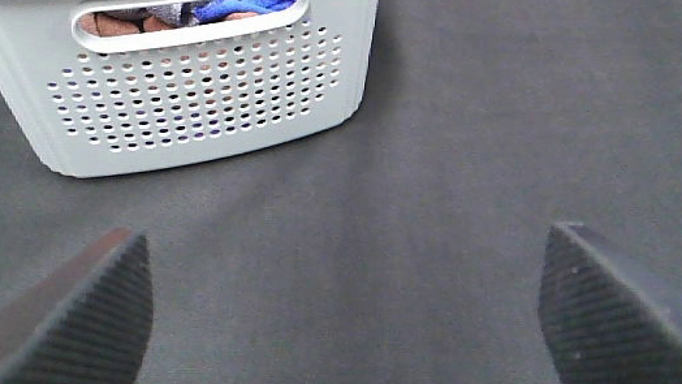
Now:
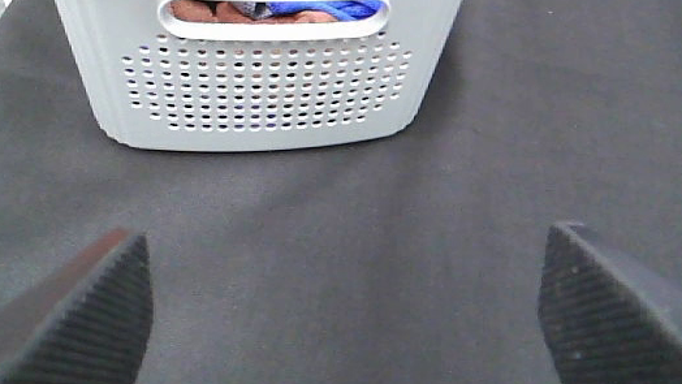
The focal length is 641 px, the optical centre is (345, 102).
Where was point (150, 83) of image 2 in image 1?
[81, 107]
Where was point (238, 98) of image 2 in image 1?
[175, 108]
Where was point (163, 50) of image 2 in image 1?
[87, 69]
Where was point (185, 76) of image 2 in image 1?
[115, 93]
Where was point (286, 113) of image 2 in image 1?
[228, 117]
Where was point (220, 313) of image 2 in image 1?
[189, 325]
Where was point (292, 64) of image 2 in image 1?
[222, 65]
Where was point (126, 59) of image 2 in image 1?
[52, 85]
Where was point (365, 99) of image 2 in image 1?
[304, 90]
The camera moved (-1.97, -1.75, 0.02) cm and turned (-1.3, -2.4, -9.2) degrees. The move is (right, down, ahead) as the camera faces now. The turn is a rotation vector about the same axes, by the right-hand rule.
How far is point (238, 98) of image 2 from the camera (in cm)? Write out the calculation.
Same point in image 1: (175, 108)
Lens distortion: small
Without the rotation = (175, 108) rotated by (1.3, 2.4, 9.2) degrees = (206, 69)
Parallax in x = 206 - 238 = -32 px
Pixels from centre = 206 - 345 = -139 px
Depth = (focal length · move right - pixels from centre · move ahead) / parallax = (641 · (-1.97) - (-139) · 0.02) / (-32) = (-1262.77 - (-2.78)) / (-32) = -1259.99 / (-32) = 39.4 cm
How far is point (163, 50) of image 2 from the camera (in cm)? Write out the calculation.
Same point in image 1: (87, 69)
Lens distortion: small
Without the rotation = (87, 69) rotated by (1.3, 2.4, 9.2) degrees = (127, 17)
Parallax in x = 127 - 163 = -36 px
Pixels from centre = 127 - 345 = -218 px
Depth = (focal length · move right - pixels from centre · move ahead) / parallax = (641 · (-1.97) - (-218) · 0.02) / (-36) = (-1262.77 - (-4.36)) / (-36) = -1258.41 / (-36) = 35.0 cm
